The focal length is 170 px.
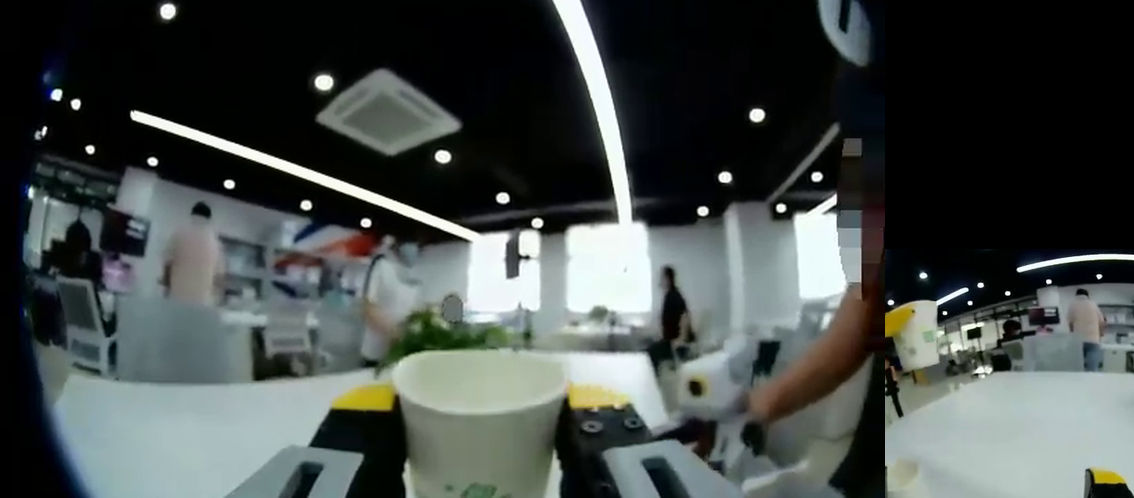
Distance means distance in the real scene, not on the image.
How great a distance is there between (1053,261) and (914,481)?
12.593ft

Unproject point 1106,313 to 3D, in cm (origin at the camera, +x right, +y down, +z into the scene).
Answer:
(280.7, -178.3, 411.0)

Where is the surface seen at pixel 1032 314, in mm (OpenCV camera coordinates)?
(449, -1081, 2992)

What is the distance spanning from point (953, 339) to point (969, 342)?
2.011 ft

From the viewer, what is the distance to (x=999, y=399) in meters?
0.738

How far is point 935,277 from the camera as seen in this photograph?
3.310 metres

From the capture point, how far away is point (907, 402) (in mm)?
3608

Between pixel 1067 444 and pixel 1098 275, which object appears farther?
pixel 1098 275

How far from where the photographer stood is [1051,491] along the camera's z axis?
9.37 inches

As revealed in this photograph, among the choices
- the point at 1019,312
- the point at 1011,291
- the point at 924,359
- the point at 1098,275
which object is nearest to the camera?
the point at 924,359

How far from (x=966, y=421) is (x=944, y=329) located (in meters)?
5.847

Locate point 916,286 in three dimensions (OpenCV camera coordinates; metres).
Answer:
(-2.169, -2.263, 3.384)

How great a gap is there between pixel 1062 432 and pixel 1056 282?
17.593 feet

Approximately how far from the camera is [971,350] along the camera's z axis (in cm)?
588.6

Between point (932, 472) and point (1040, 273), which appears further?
point (1040, 273)

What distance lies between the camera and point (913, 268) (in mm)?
2584

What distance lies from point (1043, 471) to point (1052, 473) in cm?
1.9

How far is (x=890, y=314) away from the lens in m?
0.155

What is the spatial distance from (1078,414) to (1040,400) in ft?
0.635

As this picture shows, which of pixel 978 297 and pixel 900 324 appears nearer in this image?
pixel 900 324

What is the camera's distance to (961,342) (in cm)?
581.4

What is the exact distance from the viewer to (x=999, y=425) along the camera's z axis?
50.7 centimetres

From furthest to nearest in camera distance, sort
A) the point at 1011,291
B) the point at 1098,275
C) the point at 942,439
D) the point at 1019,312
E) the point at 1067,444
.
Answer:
the point at 1019,312, the point at 1011,291, the point at 1098,275, the point at 942,439, the point at 1067,444
